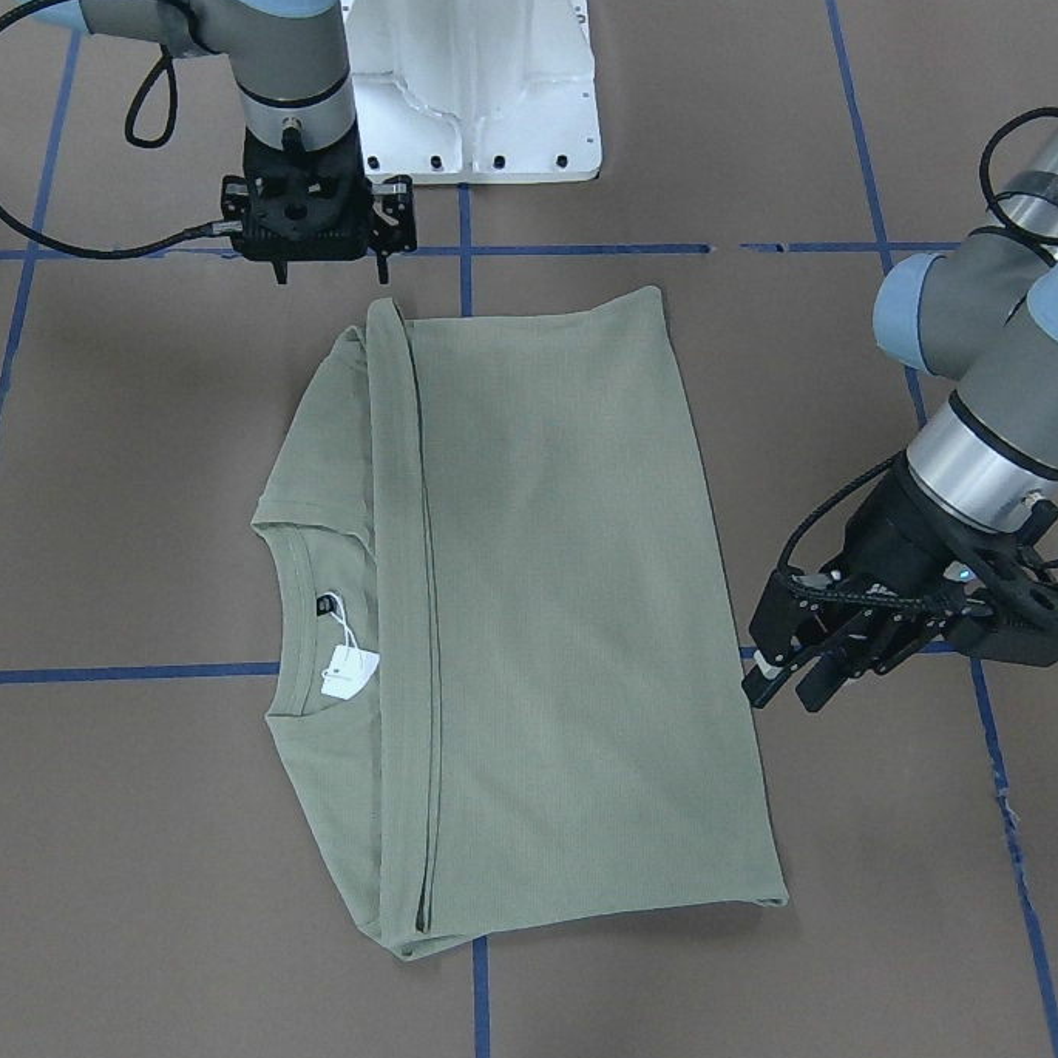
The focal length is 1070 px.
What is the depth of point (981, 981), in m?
0.748
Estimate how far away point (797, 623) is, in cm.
62.5
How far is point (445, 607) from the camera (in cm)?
84.5
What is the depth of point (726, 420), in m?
0.935
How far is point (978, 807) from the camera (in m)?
0.807
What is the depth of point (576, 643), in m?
0.834
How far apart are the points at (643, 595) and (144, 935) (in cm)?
43.9
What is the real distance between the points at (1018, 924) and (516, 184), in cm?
76.1
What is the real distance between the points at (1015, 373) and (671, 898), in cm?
41.7
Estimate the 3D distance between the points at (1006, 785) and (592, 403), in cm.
44.8
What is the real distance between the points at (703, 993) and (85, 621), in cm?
54.1
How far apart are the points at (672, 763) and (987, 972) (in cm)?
26.0
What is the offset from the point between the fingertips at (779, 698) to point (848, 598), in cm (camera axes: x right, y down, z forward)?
2.4, -7.1, -7.6
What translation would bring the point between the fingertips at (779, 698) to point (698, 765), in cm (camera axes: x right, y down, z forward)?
-3.9, 6.4, 9.1
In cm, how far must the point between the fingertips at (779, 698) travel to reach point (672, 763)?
12.8
